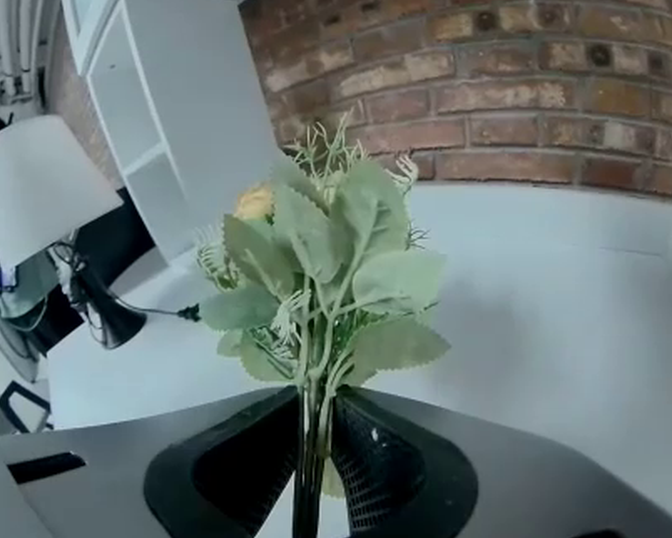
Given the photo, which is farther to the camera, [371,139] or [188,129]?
[371,139]

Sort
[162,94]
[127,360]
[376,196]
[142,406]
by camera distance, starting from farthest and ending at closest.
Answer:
[127,360], [162,94], [142,406], [376,196]

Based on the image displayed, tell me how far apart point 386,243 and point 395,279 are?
0.044 feet

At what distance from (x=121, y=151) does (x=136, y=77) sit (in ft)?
0.585

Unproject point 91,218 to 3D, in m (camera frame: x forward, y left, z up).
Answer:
(0.239, 0.314, 0.065)

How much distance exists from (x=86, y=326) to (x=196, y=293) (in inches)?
11.93

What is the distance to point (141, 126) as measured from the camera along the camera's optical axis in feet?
1.406

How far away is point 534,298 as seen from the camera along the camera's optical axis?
25.5cm

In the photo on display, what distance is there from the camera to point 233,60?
34.8 cm

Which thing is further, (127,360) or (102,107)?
(102,107)

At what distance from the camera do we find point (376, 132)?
451mm

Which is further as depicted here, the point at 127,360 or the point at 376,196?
the point at 127,360

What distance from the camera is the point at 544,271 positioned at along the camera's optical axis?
0.284 meters

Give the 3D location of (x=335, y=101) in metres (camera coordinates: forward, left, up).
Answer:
(0.448, -0.003, 0.334)

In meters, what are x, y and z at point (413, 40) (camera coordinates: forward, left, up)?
(0.324, -0.135, 0.371)

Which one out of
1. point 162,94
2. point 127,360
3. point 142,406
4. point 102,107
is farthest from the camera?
point 102,107

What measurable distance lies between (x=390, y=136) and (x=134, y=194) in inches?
22.02

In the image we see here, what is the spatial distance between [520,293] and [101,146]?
2086 millimetres

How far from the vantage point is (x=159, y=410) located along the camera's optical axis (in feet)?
0.753

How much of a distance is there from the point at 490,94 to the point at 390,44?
0.185 metres

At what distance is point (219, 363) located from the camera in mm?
276

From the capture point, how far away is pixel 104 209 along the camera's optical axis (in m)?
0.259

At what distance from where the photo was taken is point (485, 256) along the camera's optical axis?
0.336m
